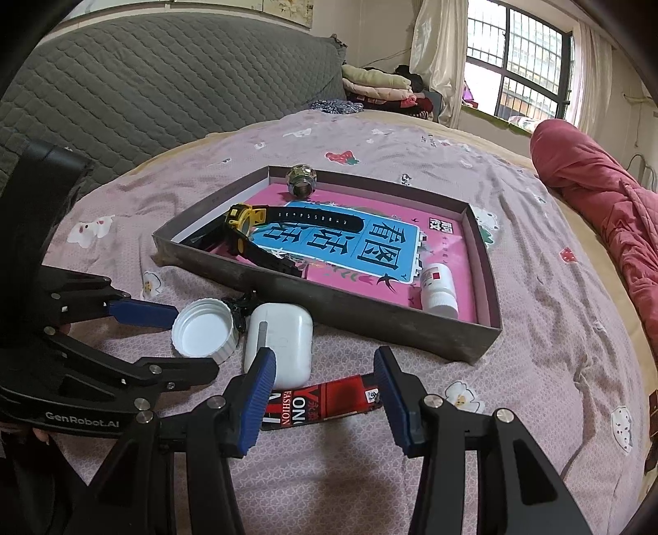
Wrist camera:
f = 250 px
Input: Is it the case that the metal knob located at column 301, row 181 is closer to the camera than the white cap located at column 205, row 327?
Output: Nope
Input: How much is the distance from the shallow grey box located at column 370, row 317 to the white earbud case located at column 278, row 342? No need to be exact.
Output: ~6 centimeters
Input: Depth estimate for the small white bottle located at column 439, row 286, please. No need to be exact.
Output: I'd estimate 17 centimeters.
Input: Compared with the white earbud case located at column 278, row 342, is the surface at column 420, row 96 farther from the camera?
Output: Yep
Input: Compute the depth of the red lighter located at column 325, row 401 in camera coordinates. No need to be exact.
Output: I'd estimate 14 centimeters.
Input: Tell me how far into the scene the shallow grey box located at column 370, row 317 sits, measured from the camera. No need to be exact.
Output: Depth: 16 centimeters.
